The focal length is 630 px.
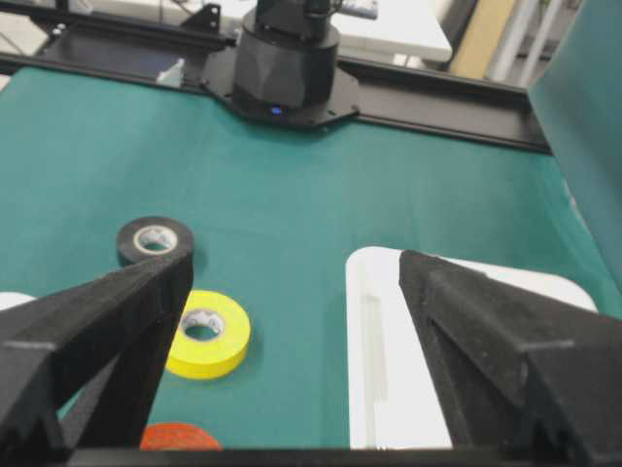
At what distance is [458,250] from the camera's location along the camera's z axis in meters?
0.647

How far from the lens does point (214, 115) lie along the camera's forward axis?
768 millimetres

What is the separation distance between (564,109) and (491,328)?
762mm

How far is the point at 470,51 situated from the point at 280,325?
2.066 meters

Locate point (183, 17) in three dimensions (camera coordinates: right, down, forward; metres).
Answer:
(-0.205, -0.366, 1.026)

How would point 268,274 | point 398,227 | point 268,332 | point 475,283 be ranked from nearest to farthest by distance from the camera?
point 475,283 < point 268,332 < point 268,274 < point 398,227

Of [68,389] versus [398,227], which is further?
[398,227]

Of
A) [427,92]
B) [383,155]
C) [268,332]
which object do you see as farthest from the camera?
[427,92]

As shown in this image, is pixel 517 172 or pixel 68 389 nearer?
pixel 68 389

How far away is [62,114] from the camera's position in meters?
0.708

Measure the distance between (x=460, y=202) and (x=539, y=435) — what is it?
2.146 feet

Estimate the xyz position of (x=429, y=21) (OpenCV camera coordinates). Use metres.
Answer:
(0.242, -0.444, 1.266)

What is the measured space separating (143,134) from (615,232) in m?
0.511

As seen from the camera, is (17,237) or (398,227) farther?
(398,227)

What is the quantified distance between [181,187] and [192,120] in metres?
0.139

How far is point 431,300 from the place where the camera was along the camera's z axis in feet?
0.430

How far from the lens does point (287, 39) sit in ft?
2.348

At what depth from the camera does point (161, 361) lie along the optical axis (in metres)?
0.133

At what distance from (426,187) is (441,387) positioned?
62.0 centimetres

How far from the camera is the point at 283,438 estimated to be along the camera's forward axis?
1.448 ft

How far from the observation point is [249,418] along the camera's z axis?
0.448 metres

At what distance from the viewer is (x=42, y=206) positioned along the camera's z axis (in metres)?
0.581

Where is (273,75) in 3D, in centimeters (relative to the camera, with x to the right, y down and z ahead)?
(-4.1, -19.3, 72.7)
